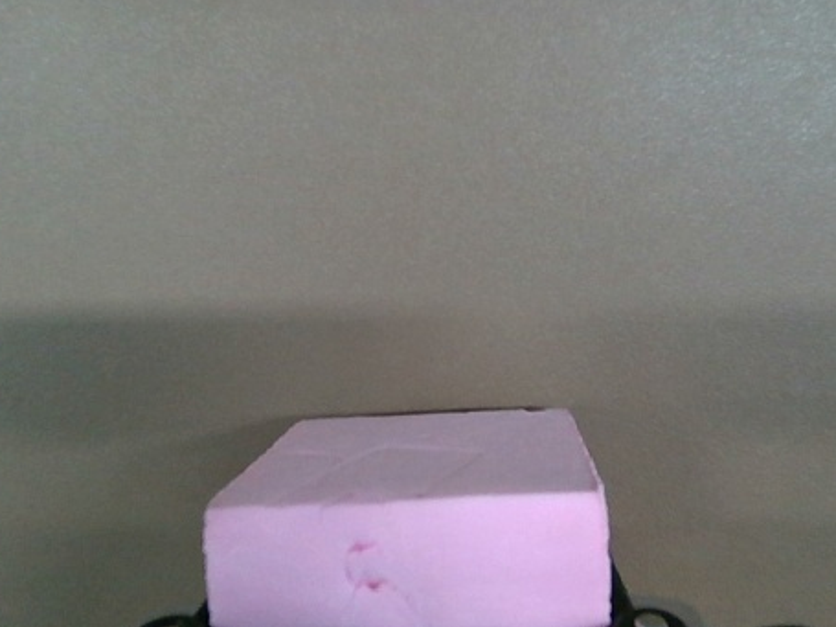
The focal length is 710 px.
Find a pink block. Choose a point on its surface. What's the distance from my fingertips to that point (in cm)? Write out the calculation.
Where the fingertips would meet: pixel (429, 548), depth ≈ 16.4 cm
Pink block: pixel (408, 567), depth ≈ 10.6 cm
Forward = object depth − fingertip depth = 10.6 − 16.4 = -5.8 cm
Right of the fingertips ≈ 0.1 cm
Down from the fingertips ≈ -1.8 cm
Straight-line distance = √(forward² + right² + down²) = √((-5.8)² + 0.1² + (-1.8)²) = 6.1 cm
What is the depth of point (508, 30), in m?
0.17
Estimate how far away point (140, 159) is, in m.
0.18
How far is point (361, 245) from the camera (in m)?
0.18
